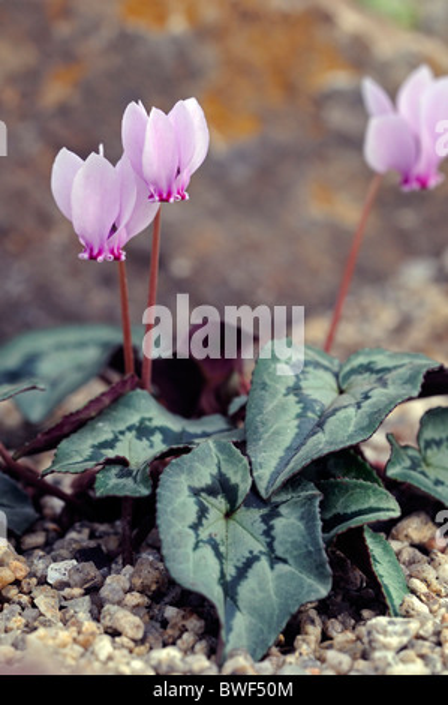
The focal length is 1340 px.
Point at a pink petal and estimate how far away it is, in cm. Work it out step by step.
Location: (95, 203)
Edge pixels: (93, 252), (98, 155)
Apparent size = √((98 - 93)² + (252 - 155)²) = 97 px
Physical size ≈ 2.0 cm
Distance from the camera = focal length · physical size / apparent size = 1340 · 2.0 / 97 = 27.6 cm
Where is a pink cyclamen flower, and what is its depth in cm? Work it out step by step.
Location: (101, 201)
Edge pixels: (63, 147), (125, 257)
Apparent size = √((125 - 63)² + (257 - 147)²) = 126 px
Physical size ≈ 2.6 cm
Distance from the camera = focal length · physical size / apparent size = 1340 · 2.6 / 126 = 27.7 cm
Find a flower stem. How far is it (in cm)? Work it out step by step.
Location: (152, 303)
Edge pixels: (146, 389), (161, 207)
Apparent size = √((161 - 146)² + (389 - 207)²) = 183 px
Physical size ≈ 4.2 cm
Distance from the camera = focal length · physical size / apparent size = 1340 · 4.2 / 183 = 30.8 cm
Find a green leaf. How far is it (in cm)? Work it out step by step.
Location: (241, 543)
Edge pixels: (185, 456), (288, 618)
Apparent size = √((288 - 185)² + (618 - 456)²) = 192 px
Physical size ≈ 3.8 cm
Distance from the camera = focal length · physical size / apparent size = 1340 · 3.8 / 192 = 26.5 cm
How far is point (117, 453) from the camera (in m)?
0.28
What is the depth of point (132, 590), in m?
0.28
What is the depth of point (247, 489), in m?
0.27
